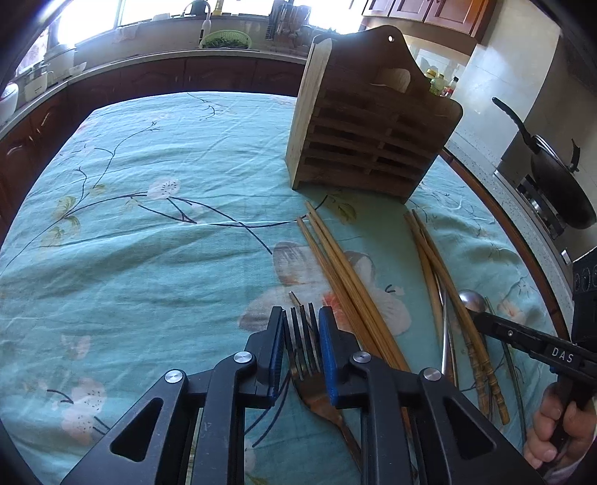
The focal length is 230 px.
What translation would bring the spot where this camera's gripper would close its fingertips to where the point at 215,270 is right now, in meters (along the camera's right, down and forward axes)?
(-0.054, -0.026, 0.005)

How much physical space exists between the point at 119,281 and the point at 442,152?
0.675 m

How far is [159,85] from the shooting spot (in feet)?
2.357

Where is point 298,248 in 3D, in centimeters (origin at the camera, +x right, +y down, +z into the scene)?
(-0.3, -0.5, 16.3)

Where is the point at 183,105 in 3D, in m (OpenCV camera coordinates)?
(-0.197, -0.248, 0.281)

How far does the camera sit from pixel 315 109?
14.7 cm

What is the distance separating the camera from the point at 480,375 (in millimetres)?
130

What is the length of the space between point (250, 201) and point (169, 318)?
0.111 meters

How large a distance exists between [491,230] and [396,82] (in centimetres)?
32.3

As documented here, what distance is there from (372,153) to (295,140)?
0.236ft

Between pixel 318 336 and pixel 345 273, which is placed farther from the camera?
pixel 345 273

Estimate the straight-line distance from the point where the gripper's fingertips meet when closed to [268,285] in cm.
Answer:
2.8

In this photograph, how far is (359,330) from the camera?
0.440 ft

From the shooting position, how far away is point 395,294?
16.1 centimetres

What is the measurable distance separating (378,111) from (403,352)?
0.182 meters

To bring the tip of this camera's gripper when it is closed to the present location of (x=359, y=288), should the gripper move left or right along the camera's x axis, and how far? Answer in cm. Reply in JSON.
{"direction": "right", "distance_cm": 3.9}

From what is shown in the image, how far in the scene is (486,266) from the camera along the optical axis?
228mm

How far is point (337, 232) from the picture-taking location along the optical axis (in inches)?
7.23

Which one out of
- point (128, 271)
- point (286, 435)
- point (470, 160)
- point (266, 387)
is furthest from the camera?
point (470, 160)

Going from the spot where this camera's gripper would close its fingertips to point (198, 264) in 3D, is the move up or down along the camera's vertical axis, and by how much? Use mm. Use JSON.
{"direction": "up", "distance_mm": 29}

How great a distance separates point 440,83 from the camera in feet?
2.539

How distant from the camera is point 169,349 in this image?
0.098 metres

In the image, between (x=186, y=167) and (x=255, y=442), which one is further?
(x=186, y=167)

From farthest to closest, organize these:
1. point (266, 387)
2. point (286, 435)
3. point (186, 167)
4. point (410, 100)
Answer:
point (186, 167), point (410, 100), point (286, 435), point (266, 387)

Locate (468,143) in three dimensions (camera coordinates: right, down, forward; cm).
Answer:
(59.8, -40.2, 59.2)

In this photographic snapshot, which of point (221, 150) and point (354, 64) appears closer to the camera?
point (354, 64)

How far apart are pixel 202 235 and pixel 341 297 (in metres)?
0.102
